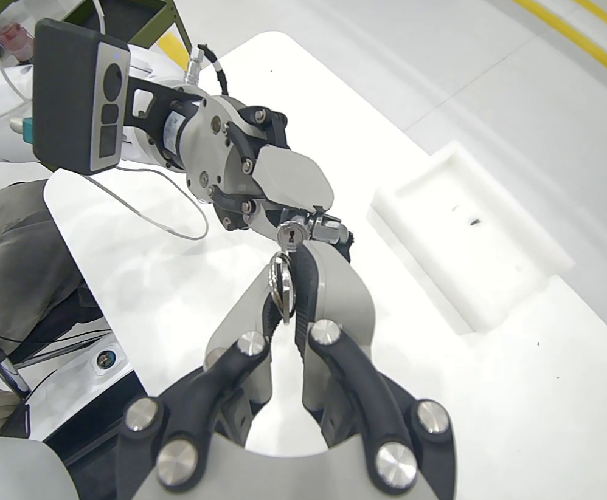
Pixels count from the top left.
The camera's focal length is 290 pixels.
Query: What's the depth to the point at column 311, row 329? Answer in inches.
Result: 3.3
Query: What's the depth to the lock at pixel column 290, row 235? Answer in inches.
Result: 6.5
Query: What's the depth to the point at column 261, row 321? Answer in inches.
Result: 3.7
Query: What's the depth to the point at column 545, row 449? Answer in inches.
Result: 14.2
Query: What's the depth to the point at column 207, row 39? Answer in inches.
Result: 58.3
